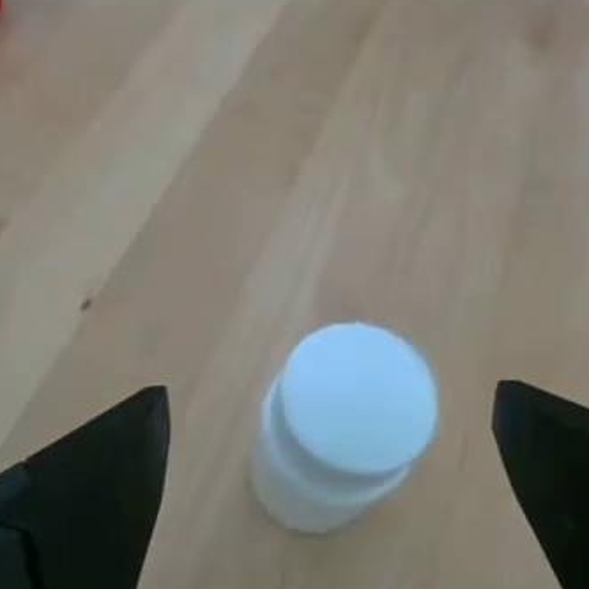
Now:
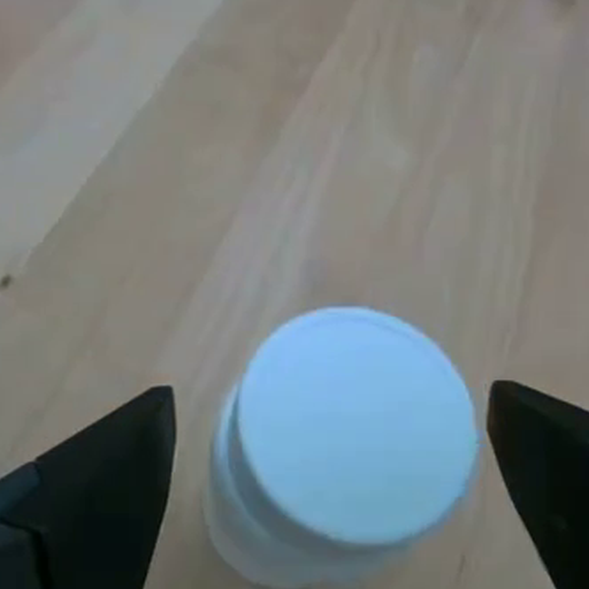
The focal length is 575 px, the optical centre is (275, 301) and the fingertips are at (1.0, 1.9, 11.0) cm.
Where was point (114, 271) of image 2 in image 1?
[170, 296]
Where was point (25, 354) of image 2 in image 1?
[105, 362]
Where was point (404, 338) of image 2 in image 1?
[384, 346]
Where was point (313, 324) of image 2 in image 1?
[325, 337]
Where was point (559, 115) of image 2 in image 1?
[532, 151]
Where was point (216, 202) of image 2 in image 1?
[248, 236]
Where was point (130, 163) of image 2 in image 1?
[178, 205]
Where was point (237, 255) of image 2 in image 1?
[266, 280]
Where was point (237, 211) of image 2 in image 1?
[265, 243]
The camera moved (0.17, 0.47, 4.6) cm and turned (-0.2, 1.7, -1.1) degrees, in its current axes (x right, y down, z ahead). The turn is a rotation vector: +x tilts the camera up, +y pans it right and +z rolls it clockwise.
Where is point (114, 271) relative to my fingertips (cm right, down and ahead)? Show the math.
In image 1: (170, 296)
Lens distortion: small
Without the rotation = (170, 296) rotated by (0.2, -1.7, 1.1) degrees = (152, 292)
Shift in x = 152 - 114 = 38 px
Pixels from centre = 152 - 275 = -123 px
Depth = (focal length * move right - pixels from centre * move ahead) / shift = (575 * 0.17 - (-123) * 4.6) / 38 = (97.75 - (-565.8)) / 38 = 663.55 / 38 = 17.5 cm
Right of the camera = (x - centre x) * depth / focal length = (114 - 275) * 17.5 / 575 = -4.9 cm
Down from the camera = (y - centre y) * depth / focal length = (271 - 301) * 17.5 / 575 = -0.9 cm
Offset = (right, down, depth) - fingertips = (-4.9, -0.9, 17.5) - (1.0, 1.9, 11.0) = (-5.9, -2.8, 6.5) cm
Between the fingers? no
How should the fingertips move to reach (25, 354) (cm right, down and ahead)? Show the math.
In image 1: (105, 362)
Lens distortion: small
Without the rotation = (105, 362) rotated by (0.2, -1.7, 1.1) degrees = (85, 357)
Shift in x = 85 - 25 = 60 px
Pixels from centre = 85 - 275 = -190 px
Depth = (focal length * move right - pixels from centre * move ahead) / shift = (575 * 0.17 - (-190) * 4.6) / 60 = (97.75 - (-874)) / 60 = 971.75 / 60 = 16.2 cm
Right of the camera = (x - centre x) * depth / focal length = (25 - 275) * 16.2 / 575 = -7.0 cm
Down from the camera = (y - centre y) * depth / focal length = (354 - 301) * 16.2 / 575 = 1.5 cm
Offset = (right, down, depth) - fingertips = (-7.0, 1.5, 16.2) - (1.0, 1.9, 11.0) = (-8.0, -0.4, 5.2) cm
Between the fingers? no
